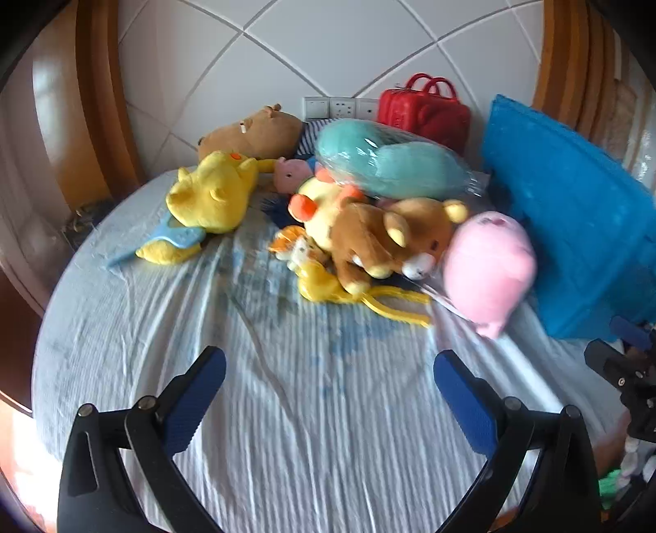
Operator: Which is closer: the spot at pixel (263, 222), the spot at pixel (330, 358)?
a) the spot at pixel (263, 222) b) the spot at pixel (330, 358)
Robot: b
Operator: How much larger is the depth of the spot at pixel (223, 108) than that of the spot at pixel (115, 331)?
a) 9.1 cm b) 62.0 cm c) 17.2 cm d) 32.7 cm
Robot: d
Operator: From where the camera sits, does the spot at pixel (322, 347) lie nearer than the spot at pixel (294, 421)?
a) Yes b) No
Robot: b
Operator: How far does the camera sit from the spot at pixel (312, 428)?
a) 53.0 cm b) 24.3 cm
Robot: b
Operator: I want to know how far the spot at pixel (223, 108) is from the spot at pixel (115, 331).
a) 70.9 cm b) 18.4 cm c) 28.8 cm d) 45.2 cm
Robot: a
